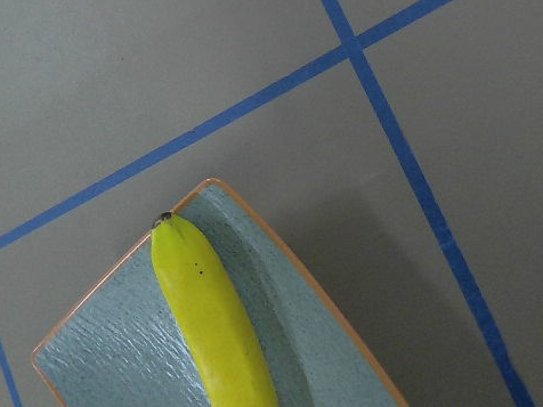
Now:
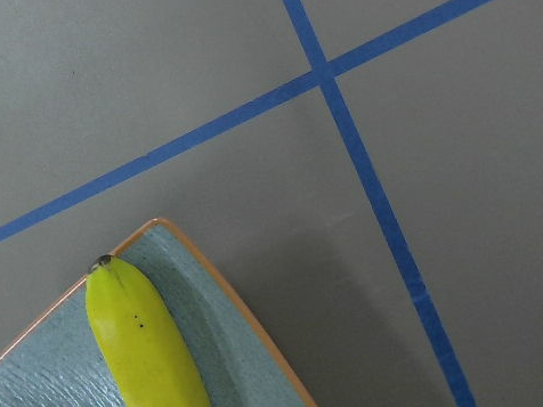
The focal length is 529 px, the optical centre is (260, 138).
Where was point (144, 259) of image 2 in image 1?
[199, 216]
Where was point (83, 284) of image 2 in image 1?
[147, 240]
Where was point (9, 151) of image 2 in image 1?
[66, 133]
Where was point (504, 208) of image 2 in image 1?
[522, 158]
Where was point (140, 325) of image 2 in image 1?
[200, 272]
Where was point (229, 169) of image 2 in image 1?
[269, 138]
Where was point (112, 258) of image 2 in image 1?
[172, 214]
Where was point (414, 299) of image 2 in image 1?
[442, 245]
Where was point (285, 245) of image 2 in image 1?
[323, 204]
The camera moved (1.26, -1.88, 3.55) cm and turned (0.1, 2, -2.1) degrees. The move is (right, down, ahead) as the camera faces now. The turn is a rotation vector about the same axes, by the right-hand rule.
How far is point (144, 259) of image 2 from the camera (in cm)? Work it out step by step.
Match in image 1: (199, 216)
Lens distortion: small
With the camera's turn undone = (199, 216) rotated by (-0.1, -2, 2.1) degrees = (177, 215)
Shift in y = 215 - 259 = -44 px
Pixels from centre = 215 - 138 = 77 px
Depth = (focal length × move down - pixels from centre × move ahead) / shift = (529 × (-1.88) - 77 × 3.55) / (-44) = (-994.52 - 273.35) / (-44) = -1267.87 / (-44) = 28.8 cm
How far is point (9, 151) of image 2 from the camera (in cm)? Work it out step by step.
Match in image 1: (66, 133)
Lens distortion: small
With the camera's turn undone = (66, 133) rotated by (-0.1, -2, 2.1) degrees = (45, 126)
Shift in x = 45 - 9 = 36 px
Pixels from centre = 45 - 260 = -215 px
Depth = (focal length × move right - pixels from centre × move ahead) / shift = (529 × 1.26 - (-215) × 3.55) / 36 = (666.54 - (-763.25)) / 36 = 1429.79 / 36 = 39.7 cm
